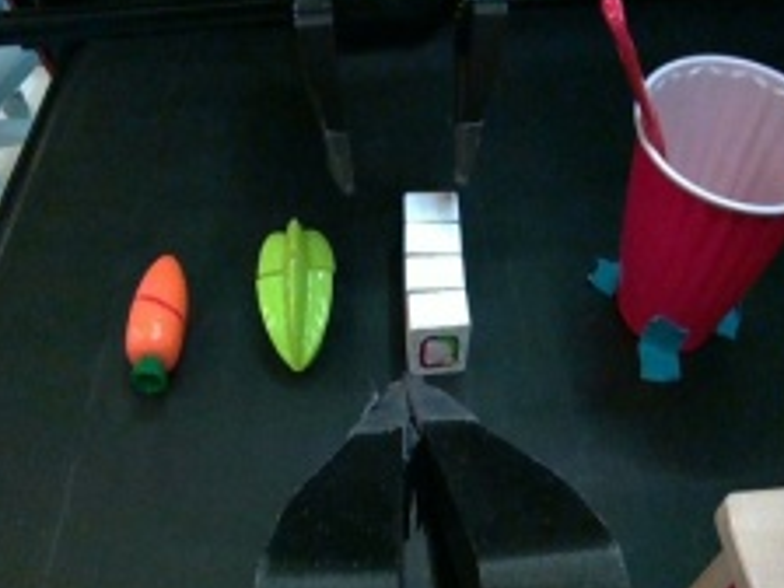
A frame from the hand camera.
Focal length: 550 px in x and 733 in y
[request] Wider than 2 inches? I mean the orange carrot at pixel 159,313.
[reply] No
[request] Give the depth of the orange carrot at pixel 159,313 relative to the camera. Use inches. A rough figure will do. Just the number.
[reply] 13
